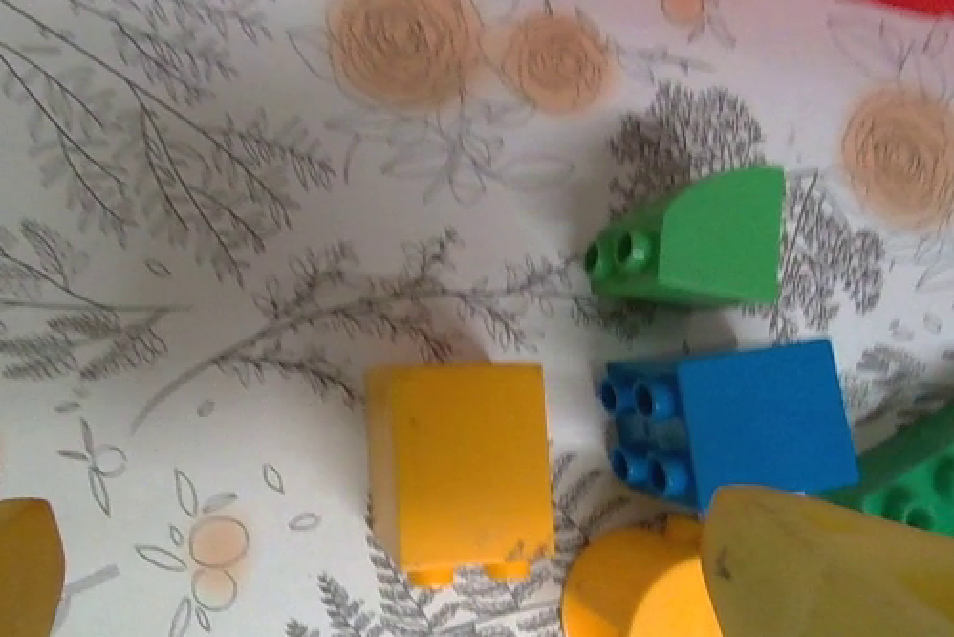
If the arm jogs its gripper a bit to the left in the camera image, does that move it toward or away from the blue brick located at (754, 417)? Away from
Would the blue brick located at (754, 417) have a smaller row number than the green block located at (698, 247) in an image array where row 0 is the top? No
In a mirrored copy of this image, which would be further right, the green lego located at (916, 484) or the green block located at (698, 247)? The green block
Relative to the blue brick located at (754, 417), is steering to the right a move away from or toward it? Toward
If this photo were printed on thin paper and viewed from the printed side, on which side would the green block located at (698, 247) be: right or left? Right
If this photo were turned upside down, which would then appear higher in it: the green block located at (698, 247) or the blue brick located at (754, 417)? The blue brick
